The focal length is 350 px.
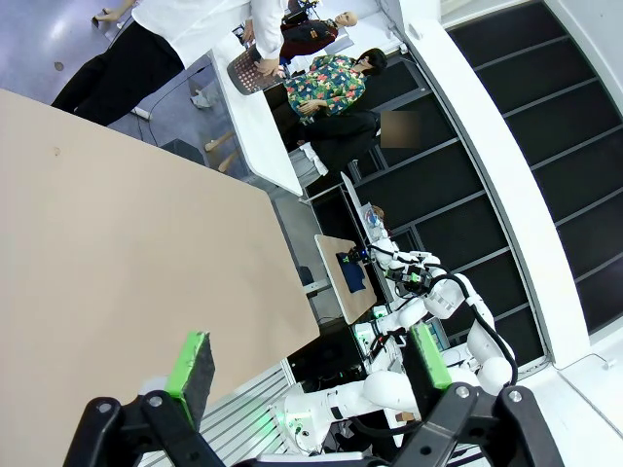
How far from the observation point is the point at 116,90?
1088 mm

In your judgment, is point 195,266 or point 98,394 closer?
point 98,394

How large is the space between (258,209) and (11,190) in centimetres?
87.9

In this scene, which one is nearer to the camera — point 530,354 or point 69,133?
point 69,133

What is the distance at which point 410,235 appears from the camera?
4.738m

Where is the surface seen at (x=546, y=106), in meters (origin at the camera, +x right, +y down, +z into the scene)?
(3.199, -1.789, 3.795)

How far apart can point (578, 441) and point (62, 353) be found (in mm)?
3797

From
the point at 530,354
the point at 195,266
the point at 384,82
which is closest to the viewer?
the point at 195,266

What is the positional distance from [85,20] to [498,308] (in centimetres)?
546.4

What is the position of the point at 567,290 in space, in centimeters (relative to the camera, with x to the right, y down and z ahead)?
(327.2, 65.9, 363.8)

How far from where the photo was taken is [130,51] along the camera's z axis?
3.275 ft

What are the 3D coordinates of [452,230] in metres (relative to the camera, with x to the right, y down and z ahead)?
(1.933, -0.117, 4.554)

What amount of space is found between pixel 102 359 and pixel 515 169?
4.744 metres

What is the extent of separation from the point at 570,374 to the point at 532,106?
3496mm

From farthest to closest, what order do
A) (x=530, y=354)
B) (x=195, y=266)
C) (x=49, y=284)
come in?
(x=530, y=354)
(x=195, y=266)
(x=49, y=284)

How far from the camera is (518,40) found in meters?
3.915

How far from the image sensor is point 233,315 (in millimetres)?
816

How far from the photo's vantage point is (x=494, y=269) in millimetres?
4317

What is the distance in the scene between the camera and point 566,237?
3695 millimetres

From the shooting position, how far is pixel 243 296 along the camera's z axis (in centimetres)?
89.8

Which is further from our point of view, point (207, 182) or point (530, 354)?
point (530, 354)

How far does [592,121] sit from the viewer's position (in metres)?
3.525

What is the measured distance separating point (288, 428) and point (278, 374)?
0.204 meters
